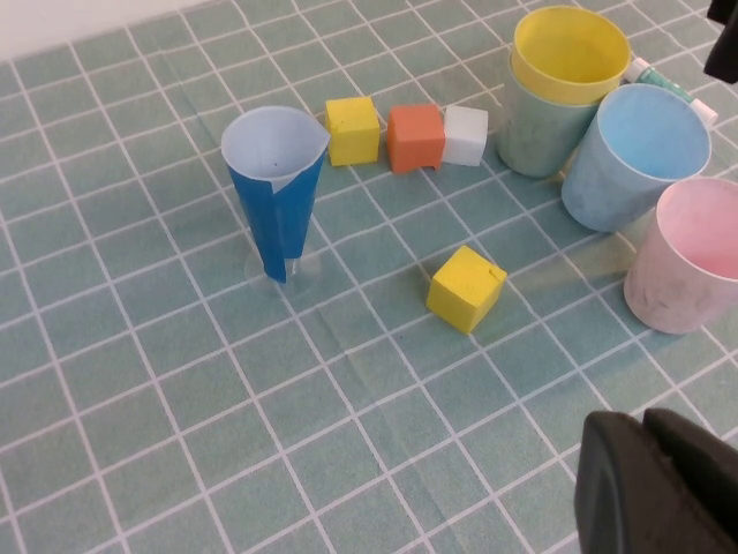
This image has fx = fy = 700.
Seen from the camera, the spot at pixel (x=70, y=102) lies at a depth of 56.4 centimetres.
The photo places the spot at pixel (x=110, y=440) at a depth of 41.7 centimetres.
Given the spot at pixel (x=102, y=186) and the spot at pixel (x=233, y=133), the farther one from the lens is the spot at pixel (x=102, y=186).
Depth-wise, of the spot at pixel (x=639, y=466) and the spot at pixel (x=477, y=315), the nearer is the spot at pixel (x=639, y=466).
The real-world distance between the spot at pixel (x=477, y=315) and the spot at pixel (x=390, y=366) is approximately 6.5 centimetres.
